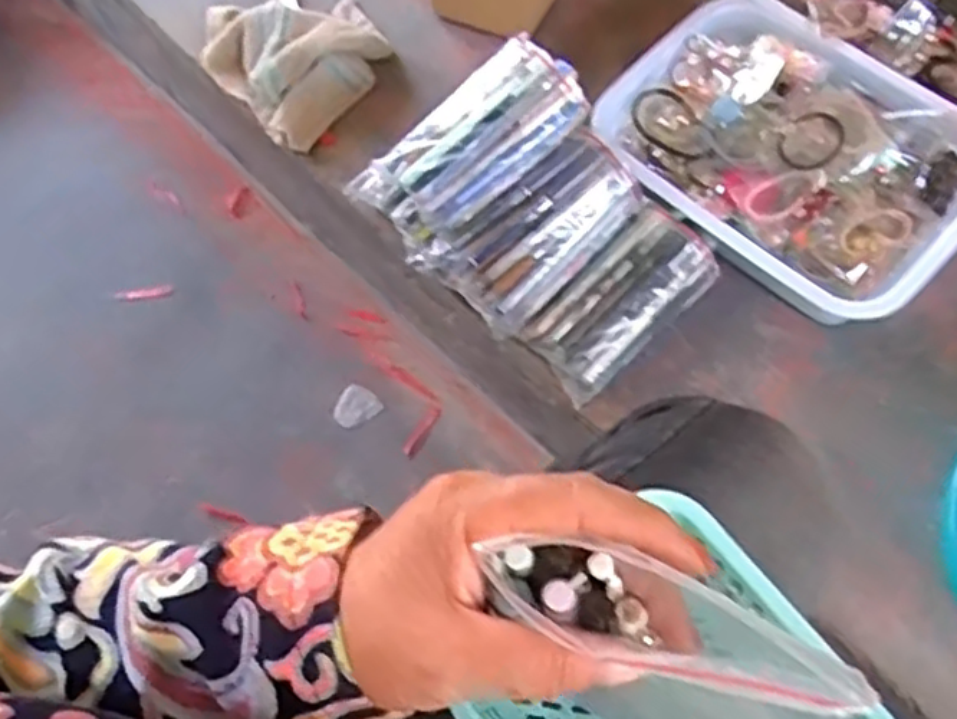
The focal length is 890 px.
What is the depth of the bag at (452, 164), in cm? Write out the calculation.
Endpoints: (394, 223), (566, 62)
Actual size ≈ 18.3 cm
Size in the image = √((566 − 394)² + (223 − 62)²) = 236 px
Depth = focal length × actual size ÷ size in the image = 890 × 18.3 ÷ 236 = 69.0 cm
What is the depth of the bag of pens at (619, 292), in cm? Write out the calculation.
Endpoints: (554, 372), (694, 232)
Actual size ≈ 15.8 cm
Size in the image = √((694 − 554)² + (372 − 232)²) = 198 px
Depth = focal length × actual size ÷ size in the image = 890 × 15.8 ÷ 198 = 71.0 cm
